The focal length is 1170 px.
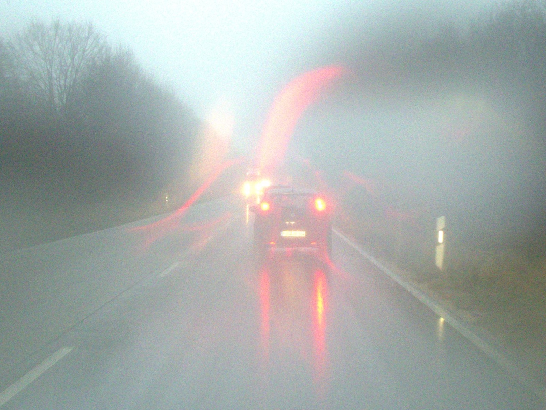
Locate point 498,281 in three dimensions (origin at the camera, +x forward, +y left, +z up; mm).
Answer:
(17921, -3454, -1159)

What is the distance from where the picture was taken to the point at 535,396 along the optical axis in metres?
9.05

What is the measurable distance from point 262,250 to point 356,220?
78.9 inches

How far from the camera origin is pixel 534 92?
1425 inches

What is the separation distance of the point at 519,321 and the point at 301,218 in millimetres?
11246

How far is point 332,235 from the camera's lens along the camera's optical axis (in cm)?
2381

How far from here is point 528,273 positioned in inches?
734

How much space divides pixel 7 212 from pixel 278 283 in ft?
64.4

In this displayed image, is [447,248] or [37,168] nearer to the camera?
[447,248]

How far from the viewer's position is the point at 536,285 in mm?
18689

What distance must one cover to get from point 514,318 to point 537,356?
2.29 meters

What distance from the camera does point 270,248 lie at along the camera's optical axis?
78.4ft

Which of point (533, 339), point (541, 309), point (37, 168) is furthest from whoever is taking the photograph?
point (37, 168)

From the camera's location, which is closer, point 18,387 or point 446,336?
point 18,387

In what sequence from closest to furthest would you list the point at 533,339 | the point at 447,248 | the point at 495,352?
the point at 495,352 < the point at 533,339 < the point at 447,248

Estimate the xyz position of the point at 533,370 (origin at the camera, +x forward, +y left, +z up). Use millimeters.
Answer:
(9968, -2227, -1402)

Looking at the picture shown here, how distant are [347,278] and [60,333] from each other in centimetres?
1219

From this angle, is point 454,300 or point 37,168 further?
point 37,168

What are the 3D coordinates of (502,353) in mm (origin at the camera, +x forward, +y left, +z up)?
(10779, -2121, -1359)

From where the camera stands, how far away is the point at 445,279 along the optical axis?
742 inches

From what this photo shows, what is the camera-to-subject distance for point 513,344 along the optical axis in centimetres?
1127

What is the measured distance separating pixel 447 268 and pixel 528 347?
7.98 m

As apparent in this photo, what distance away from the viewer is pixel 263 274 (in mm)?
23886
